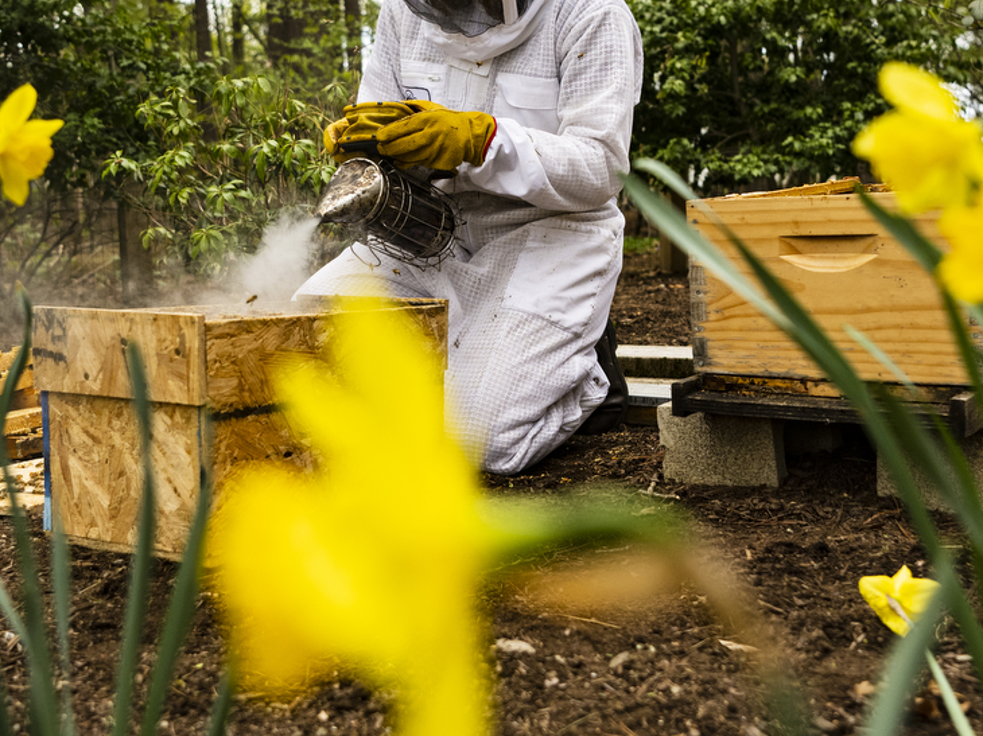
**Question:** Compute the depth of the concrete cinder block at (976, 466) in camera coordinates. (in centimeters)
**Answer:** Looks like 208.2 centimeters.

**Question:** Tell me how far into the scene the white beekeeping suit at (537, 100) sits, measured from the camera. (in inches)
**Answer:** It's about 103.7 inches away.

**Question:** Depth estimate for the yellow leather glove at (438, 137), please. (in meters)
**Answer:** I'd estimate 2.321 meters.

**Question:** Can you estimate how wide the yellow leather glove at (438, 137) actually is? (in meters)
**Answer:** Best guess: 0.114 meters.

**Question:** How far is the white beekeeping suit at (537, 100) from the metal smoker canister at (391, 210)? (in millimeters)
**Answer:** I get 412 millimeters.

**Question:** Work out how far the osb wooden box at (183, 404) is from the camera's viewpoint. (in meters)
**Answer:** I'd say 1.825 meters.

